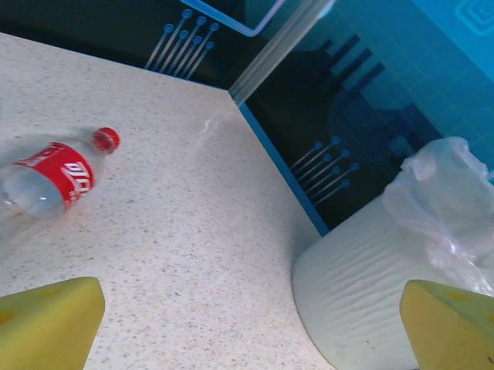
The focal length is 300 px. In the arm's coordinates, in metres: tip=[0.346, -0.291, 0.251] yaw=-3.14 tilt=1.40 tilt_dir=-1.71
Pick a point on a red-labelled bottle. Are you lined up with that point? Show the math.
Red-labelled bottle: pixel (53, 173)
Where the gripper would land if lowered straight down: below the picture
Offset right in the picture ≈ -0.088 m
Offset up in the picture ≈ 0.158 m
Picture right, in the arm's axes = (cos(yaw), sin(yaw)) = (cos(-3.14), sin(-3.14)) = (-1.000, -0.002)
Picture up, in the arm's axes = (-sin(yaw), cos(yaw)) = (0.002, -1.000)
Move = offset right × picture right + offset up × picture up = -0.088 × (-1.000, -0.002) + 0.158 × (0.002, -1.000) = (0.088, -0.158) m
Target = tip + move = (0.346, -0.291) + (0.088, -0.158) = (0.434, -0.449) m
Distance to move = √(0.088² + (-0.158)²) = 0.181 m
Lined up (within 0.02 m)? 0.181 ≥ 0.02, so no
